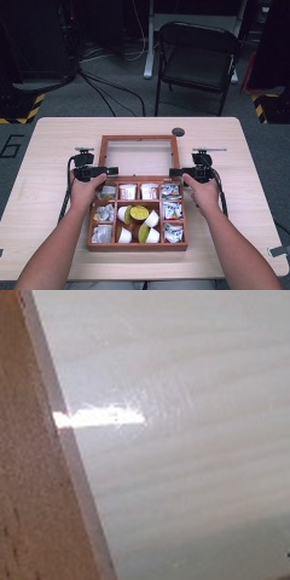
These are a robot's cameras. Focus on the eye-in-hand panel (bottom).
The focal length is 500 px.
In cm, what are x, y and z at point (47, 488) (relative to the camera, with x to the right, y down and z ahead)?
(-1.6, 0.9, 8.0)

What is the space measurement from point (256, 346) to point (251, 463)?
0.055 meters

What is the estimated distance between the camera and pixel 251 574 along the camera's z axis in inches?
6.20

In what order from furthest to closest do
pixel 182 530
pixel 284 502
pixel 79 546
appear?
pixel 284 502
pixel 182 530
pixel 79 546

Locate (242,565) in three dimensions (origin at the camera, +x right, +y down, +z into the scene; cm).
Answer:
(3.0, 4.1, 15.7)

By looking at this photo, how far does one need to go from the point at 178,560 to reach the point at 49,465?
0.075 meters

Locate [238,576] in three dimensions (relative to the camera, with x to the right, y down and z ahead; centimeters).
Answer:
(2.8, 4.3, 15.4)

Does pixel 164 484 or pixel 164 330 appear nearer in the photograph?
pixel 164 484

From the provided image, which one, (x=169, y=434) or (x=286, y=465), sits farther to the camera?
(x=286, y=465)

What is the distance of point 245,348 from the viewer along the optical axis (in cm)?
20.3

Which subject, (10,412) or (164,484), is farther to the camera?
(164,484)

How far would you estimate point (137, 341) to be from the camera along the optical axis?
171 mm

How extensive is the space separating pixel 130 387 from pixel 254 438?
0.171ft

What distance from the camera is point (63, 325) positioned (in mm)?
157

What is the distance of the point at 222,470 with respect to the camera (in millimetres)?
169

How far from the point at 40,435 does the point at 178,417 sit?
9.0cm

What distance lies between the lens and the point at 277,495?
0.178m

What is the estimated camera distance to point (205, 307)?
0.200 meters

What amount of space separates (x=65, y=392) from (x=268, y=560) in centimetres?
8.4

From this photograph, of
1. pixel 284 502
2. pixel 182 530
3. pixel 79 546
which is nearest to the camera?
pixel 79 546

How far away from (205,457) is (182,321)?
5.4 cm

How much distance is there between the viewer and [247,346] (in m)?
0.204

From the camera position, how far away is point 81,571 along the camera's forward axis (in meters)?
0.077
